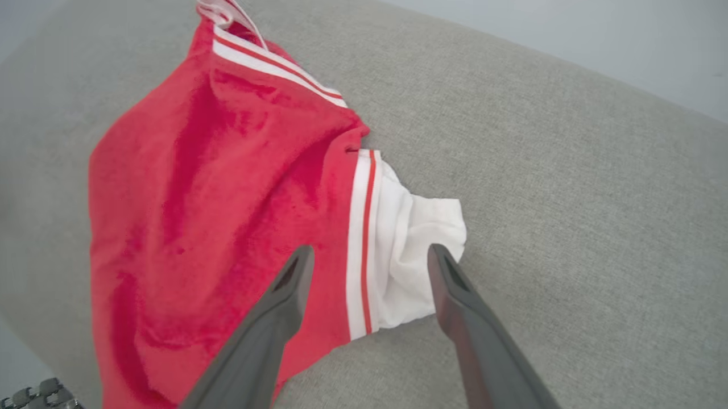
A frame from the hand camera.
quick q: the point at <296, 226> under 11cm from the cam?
no
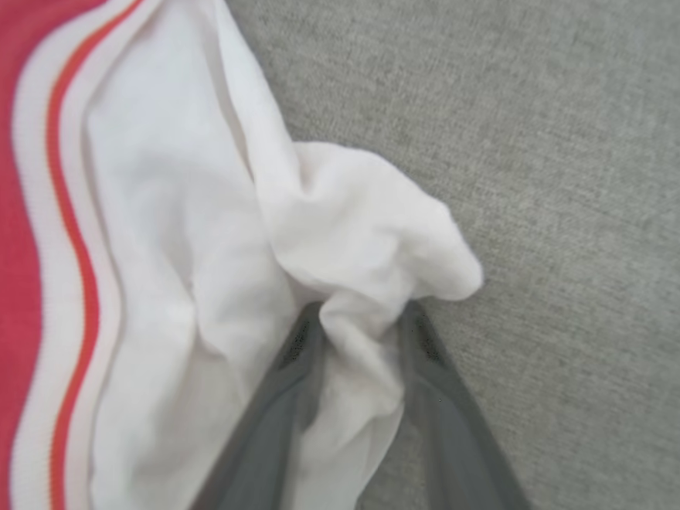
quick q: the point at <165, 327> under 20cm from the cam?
yes
